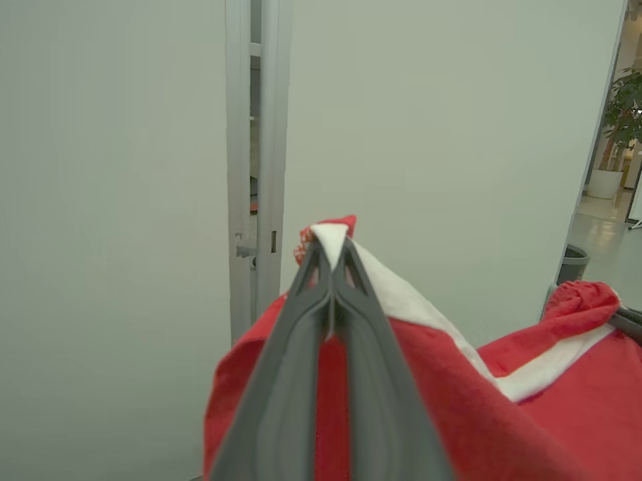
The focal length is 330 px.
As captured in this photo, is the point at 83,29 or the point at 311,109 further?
the point at 311,109

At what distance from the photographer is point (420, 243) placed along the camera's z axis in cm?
64.9

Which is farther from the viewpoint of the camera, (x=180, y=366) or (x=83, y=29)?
(x=180, y=366)

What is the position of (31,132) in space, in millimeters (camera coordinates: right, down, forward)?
(-304, -113, 324)

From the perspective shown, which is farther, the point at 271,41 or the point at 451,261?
the point at 451,261

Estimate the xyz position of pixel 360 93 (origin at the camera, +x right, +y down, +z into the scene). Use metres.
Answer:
(0.064, -0.232, 0.501)

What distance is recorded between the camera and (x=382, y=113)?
1.737 ft

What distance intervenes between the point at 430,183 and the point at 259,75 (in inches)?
14.62

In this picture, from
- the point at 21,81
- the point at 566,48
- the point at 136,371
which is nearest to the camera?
the point at 21,81

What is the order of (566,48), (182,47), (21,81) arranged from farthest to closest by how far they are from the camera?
1. (566,48)
2. (182,47)
3. (21,81)

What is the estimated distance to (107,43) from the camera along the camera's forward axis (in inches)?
13.18

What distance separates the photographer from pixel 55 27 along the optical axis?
0.307 m

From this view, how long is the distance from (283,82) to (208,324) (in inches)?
14.23

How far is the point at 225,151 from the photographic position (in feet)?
1.397

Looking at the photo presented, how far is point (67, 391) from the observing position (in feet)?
1.325

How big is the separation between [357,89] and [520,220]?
0.575 m

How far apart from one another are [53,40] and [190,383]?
0.461 m

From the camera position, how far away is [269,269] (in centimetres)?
50.4

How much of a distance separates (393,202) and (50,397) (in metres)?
0.577

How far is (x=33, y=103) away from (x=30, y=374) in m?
0.314

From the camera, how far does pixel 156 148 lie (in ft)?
1.265

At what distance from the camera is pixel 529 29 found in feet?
1.893

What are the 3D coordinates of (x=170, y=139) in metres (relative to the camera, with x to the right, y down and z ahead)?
(-0.183, -0.125, 0.391)
